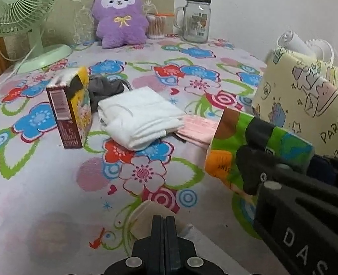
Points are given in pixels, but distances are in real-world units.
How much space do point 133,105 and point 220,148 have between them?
102 mm

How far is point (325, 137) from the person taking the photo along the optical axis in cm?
14.3

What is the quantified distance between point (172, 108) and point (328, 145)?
6.20 inches

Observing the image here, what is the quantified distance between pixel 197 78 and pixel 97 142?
0.211 m

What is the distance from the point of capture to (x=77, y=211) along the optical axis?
0.470 ft

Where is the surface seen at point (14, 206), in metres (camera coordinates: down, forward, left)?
(0.057, 0.139, 0.142)

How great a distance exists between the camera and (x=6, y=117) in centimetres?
24.7

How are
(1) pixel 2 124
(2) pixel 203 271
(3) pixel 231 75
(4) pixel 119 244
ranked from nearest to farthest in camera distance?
(2) pixel 203 271, (4) pixel 119 244, (1) pixel 2 124, (3) pixel 231 75

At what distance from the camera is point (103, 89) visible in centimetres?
23.6

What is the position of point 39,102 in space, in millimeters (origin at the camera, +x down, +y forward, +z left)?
(-62, 275, 203)

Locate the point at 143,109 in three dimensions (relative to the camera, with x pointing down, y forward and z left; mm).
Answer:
(-27, 200, 25)

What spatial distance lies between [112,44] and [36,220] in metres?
0.466

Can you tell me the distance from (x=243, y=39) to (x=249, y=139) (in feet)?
2.537

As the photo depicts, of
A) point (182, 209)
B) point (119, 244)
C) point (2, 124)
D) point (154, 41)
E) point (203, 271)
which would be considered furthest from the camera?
point (154, 41)

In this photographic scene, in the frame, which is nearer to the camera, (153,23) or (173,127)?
(173,127)

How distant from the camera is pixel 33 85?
0.331 meters

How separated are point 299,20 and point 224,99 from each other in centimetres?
85.9

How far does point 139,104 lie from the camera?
208mm

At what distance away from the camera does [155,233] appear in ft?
0.297

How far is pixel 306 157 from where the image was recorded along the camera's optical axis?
0.098 m

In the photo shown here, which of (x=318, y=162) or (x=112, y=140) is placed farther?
(x=112, y=140)

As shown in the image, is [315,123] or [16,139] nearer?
[315,123]

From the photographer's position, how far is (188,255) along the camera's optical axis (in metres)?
0.075
